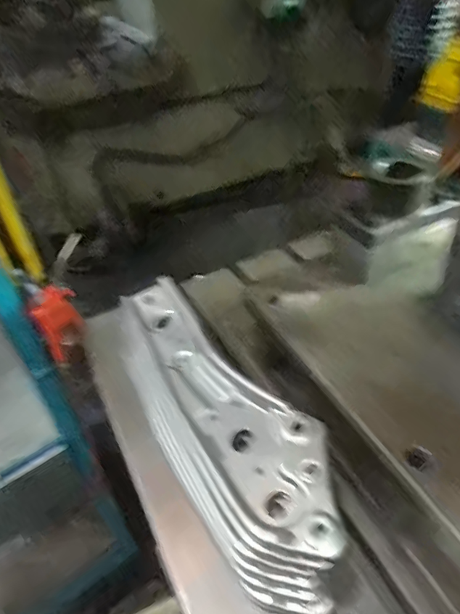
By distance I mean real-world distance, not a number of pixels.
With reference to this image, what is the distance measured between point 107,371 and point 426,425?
1.539 ft

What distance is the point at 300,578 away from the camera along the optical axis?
1.359ft

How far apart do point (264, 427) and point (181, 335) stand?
0.179m

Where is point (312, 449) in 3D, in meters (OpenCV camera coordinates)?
(0.079, 0.136, 0.446)

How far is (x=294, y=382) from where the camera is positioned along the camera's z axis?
57.3cm

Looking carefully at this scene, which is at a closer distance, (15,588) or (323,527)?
(323,527)

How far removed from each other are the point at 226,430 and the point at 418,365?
212mm

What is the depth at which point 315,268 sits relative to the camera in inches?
24.57

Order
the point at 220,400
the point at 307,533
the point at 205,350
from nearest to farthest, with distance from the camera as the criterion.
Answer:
1. the point at 307,533
2. the point at 220,400
3. the point at 205,350

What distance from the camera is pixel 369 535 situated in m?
0.463

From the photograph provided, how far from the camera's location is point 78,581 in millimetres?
1290

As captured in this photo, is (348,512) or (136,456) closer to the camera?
(348,512)

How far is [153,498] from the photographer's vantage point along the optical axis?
25.26 inches

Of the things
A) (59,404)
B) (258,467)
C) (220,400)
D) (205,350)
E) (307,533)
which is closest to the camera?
(307,533)

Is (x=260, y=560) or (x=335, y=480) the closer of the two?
(x=260, y=560)

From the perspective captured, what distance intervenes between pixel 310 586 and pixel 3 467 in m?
0.676

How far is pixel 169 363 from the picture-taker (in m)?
0.580

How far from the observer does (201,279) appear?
0.842 metres

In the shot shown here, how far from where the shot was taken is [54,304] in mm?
737

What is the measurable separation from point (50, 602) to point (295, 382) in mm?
1137

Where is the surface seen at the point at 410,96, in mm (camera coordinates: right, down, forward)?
(524, -613, 1354)

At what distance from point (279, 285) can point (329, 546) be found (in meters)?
0.314

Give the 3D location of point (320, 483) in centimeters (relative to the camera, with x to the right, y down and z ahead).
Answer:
(8.2, 16.0, 42.3)
